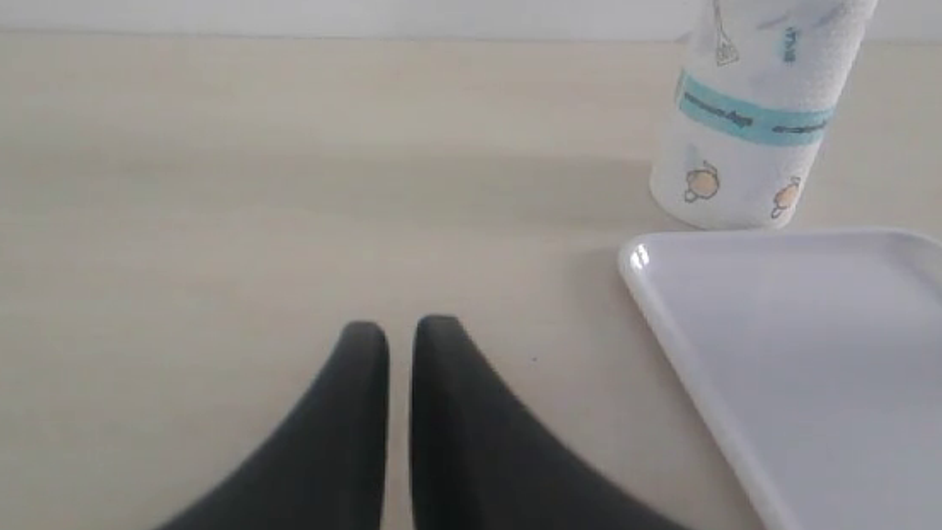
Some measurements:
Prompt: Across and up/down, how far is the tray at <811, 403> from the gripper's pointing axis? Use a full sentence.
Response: Aligning the claw with the tray at <811, 403> in gripper coordinates takes 0.170 m to the right and 0.134 m down.

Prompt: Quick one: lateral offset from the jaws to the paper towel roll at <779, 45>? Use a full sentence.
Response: Centering the tool tip on the paper towel roll at <779, 45> calls for a sideways translation of 0.185 m to the right.

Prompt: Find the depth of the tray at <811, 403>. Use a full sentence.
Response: The range from the camera to the tray at <811, 403> is 0.354 m.

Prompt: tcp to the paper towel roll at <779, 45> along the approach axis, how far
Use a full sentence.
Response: The approach-axis offset between the TCP and the paper towel roll at <779, 45> is 0.316 m.

